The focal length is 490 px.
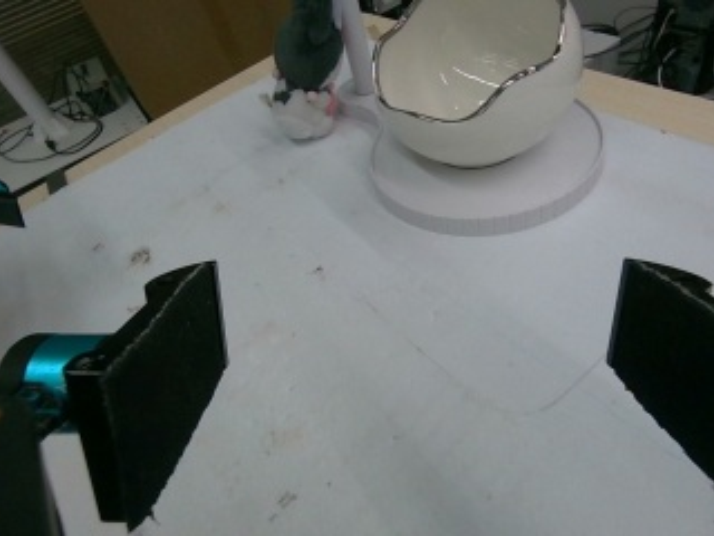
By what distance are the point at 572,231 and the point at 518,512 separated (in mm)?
171

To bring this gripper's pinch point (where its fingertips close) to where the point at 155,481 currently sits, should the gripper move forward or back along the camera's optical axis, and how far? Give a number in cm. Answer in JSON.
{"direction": "back", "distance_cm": 3.8}

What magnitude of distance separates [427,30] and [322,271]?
190mm

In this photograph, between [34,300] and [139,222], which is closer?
[34,300]

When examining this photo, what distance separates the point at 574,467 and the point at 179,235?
318 mm

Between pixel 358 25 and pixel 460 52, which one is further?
pixel 358 25

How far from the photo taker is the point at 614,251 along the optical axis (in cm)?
28.0

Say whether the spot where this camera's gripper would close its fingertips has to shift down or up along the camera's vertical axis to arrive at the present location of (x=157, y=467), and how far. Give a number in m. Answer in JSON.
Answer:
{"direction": "down", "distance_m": 0.025}

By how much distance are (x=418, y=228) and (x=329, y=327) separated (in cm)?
9.3

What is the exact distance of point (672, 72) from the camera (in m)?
1.362

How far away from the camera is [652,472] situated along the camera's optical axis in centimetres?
20.0

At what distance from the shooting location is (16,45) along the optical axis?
79.95 inches

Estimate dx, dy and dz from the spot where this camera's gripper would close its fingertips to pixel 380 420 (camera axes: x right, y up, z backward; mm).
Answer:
(1, -70, -130)

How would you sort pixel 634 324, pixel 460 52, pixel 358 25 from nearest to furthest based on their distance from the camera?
pixel 634 324
pixel 460 52
pixel 358 25

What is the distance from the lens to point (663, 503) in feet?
0.630

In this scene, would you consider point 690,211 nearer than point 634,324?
No

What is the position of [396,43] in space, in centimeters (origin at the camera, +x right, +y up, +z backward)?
(2.8, 15.9, -34.2)

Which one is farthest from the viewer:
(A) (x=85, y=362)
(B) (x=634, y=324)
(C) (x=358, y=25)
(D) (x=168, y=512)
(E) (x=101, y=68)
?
(E) (x=101, y=68)

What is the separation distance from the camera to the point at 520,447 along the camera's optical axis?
0.220m

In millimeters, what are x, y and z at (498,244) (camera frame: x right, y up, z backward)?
(89, 15, -304)

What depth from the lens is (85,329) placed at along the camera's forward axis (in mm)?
343

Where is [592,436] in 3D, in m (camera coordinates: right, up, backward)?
(0.106, -0.076, -0.215)

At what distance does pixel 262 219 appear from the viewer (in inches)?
14.82

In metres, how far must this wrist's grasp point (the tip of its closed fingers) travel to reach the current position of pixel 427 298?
0.179

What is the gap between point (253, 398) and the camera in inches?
10.59

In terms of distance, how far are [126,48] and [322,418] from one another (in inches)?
69.94

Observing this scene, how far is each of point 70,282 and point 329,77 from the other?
0.865 ft
